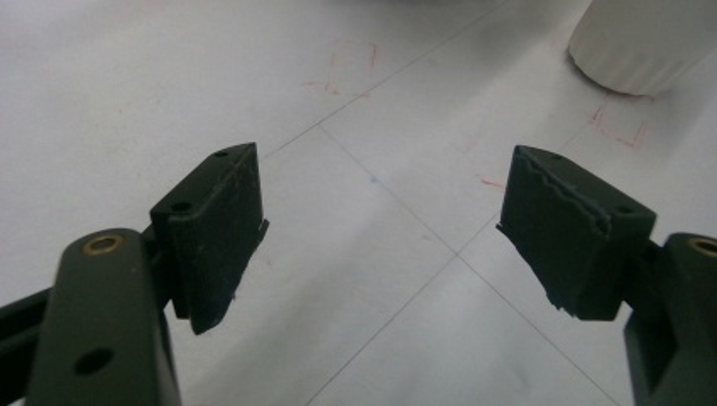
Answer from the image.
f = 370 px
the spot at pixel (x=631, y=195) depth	6.9 in.
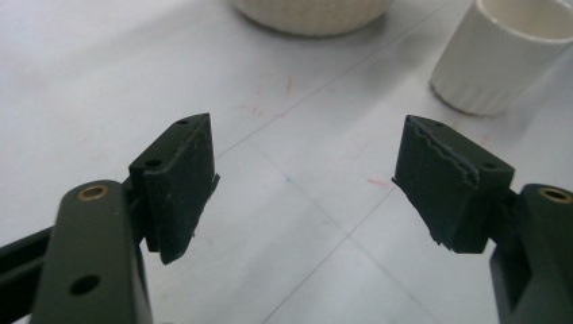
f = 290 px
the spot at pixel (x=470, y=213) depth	3.1 in.
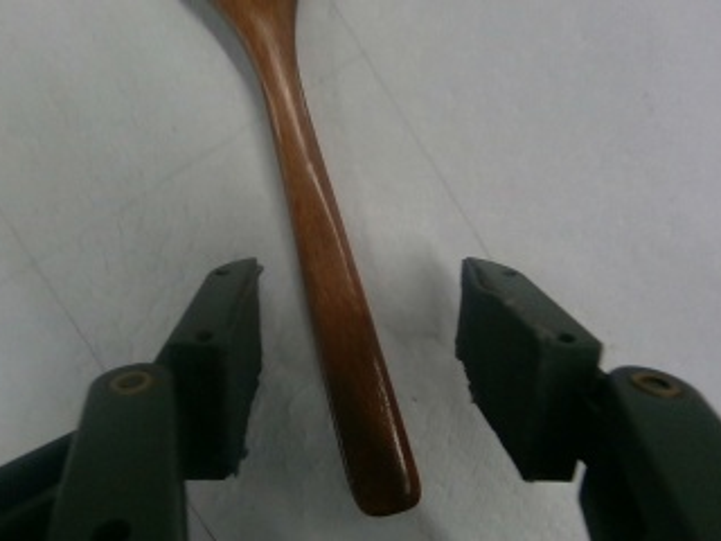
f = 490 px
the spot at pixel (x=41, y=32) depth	4.2 in.
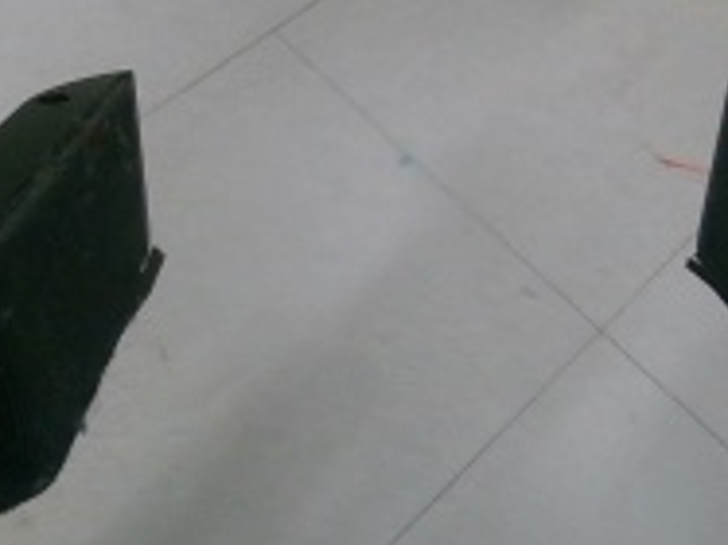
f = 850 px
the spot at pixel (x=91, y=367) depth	3.7 in.
